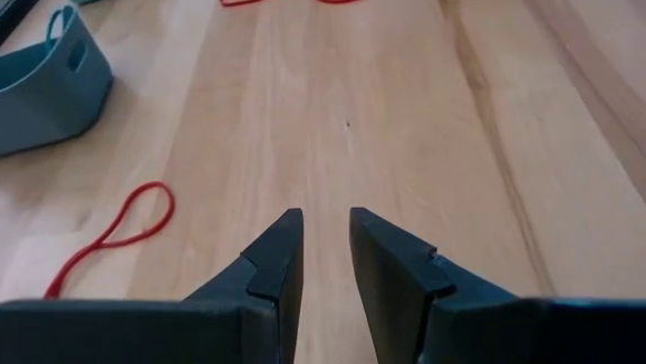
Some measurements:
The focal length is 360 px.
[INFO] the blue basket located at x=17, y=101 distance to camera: 0.24 m.
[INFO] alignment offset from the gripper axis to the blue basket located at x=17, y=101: Left by 0.19 m and up by 0.02 m.
